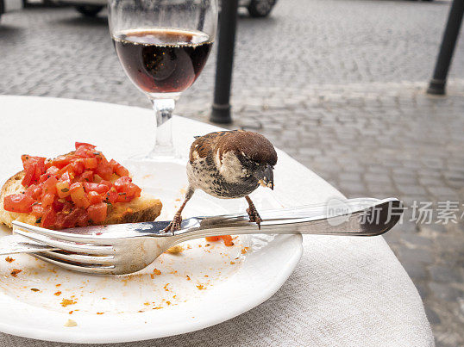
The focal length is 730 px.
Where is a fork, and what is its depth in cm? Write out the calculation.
Pixel: (153, 239)
Edge pixels: (33, 253), (398, 212)
Apparent size = sqrt((398 - 33)^2 + (253 - 212)^2) = 367 px
True size ≈ 19.6 cm
Distance from the camera = focal length * true size / apparent size = 730 * 19.6 / 367 = 39.0 cm
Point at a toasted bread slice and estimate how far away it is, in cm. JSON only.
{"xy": [113, 217], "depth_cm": 42.8}
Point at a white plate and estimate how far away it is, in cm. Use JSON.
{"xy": [108, 297], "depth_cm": 36.8}
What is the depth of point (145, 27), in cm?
52.7
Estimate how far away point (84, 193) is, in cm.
41.0
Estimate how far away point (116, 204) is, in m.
0.430
